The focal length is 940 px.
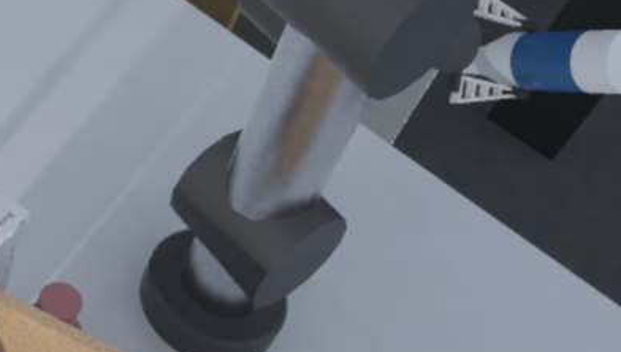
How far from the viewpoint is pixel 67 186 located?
87.8 centimetres

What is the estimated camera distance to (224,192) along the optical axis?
73.5 centimetres

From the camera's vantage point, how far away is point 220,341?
78.5 cm

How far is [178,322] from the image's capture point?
2.563ft

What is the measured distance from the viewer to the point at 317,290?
0.92 metres

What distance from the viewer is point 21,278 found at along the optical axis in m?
0.78

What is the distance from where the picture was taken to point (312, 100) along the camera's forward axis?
635mm
